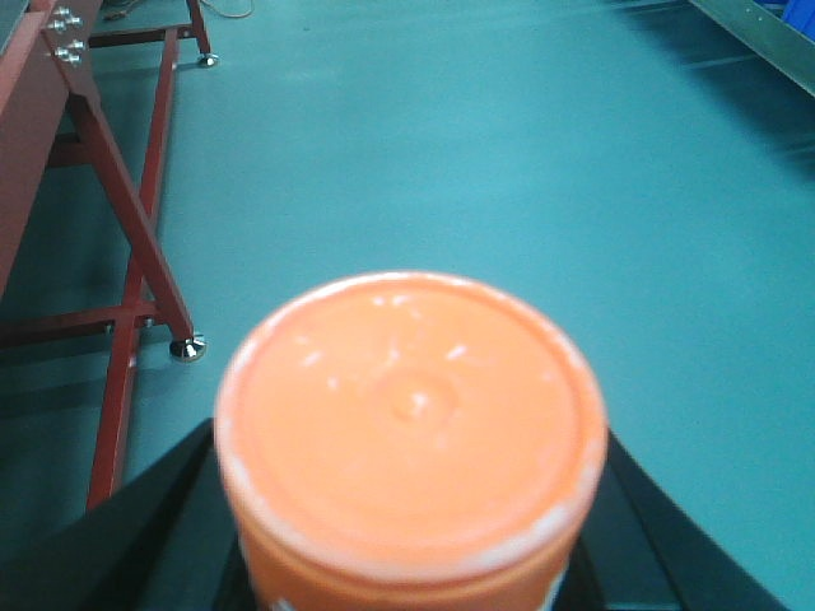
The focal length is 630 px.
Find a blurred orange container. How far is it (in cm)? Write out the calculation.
Location: (410, 434)
Opposite edges: (215, 441), (606, 441)
Size in pixels = 606 − 215 = 391 px
True size ≈ 5.3 cm
Depth = focal length × true size ÷ size in pixels = 630 × 5.3 ÷ 391 = 8.5 cm
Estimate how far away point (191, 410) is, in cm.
129.4
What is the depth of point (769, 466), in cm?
118.2
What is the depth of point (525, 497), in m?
0.078
